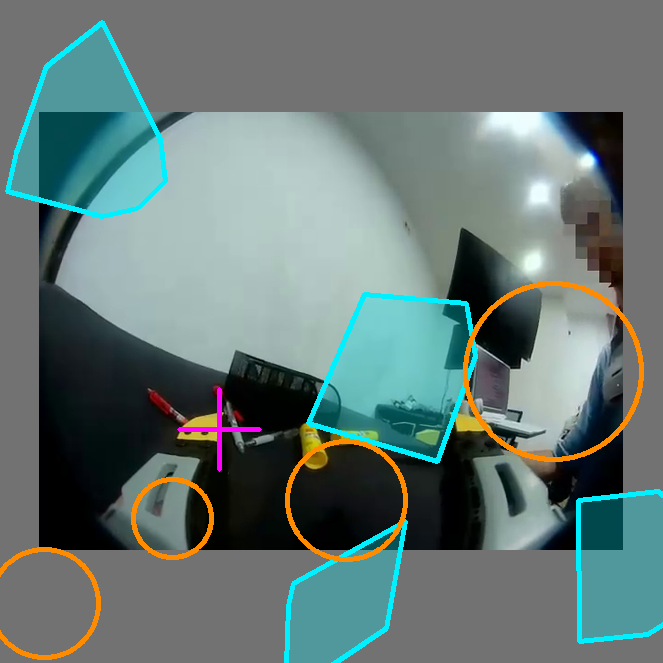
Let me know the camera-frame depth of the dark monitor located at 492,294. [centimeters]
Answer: 55.6 centimeters
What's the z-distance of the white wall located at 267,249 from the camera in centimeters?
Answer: 62.7 centimeters
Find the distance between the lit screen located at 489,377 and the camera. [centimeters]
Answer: 52.8 centimeters
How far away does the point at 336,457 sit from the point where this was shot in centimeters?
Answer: 24.7 centimeters
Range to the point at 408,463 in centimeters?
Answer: 27.3 centimeters
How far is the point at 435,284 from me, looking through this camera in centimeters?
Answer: 213.0 centimeters
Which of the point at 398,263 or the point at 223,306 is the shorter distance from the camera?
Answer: The point at 223,306
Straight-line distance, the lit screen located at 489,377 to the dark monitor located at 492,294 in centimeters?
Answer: 31.5 centimeters
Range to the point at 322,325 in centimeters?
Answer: 86.3 centimeters
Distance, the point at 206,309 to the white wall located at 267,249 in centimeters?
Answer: 30.3 centimeters
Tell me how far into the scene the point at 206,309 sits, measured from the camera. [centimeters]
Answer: 49.6 centimeters
